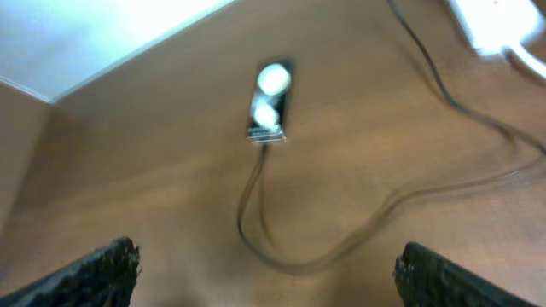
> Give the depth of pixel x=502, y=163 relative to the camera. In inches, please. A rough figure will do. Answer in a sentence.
Looking through the camera, pixel x=502, y=163 is about 12in away.
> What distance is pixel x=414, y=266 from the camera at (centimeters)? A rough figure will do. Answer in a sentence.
The estimated depth of pixel x=414, y=266 from the camera is 9cm.
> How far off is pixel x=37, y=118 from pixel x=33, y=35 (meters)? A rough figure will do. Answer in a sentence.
distance from pixel x=33, y=35 to pixel x=37, y=118 is roughly 0.32m
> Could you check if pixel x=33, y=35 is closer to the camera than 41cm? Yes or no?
no
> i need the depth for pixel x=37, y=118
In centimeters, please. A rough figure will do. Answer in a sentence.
In this image, the depth of pixel x=37, y=118 is roughly 95cm.
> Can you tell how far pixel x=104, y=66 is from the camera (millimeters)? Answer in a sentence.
The camera sees pixel x=104, y=66 at a depth of 864mm.
